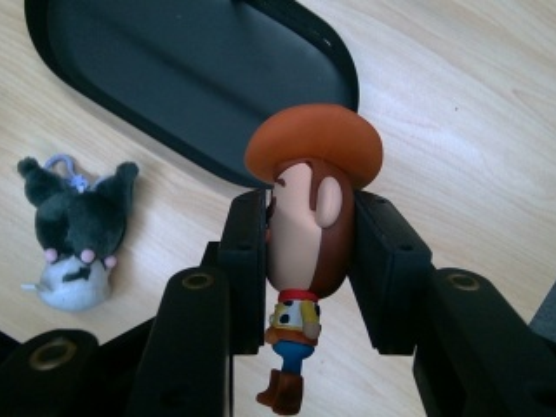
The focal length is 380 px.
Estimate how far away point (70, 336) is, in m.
0.06
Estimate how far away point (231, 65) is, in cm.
33.2
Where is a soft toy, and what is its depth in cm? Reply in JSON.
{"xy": [82, 212], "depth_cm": 29.9}
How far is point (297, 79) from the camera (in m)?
0.33
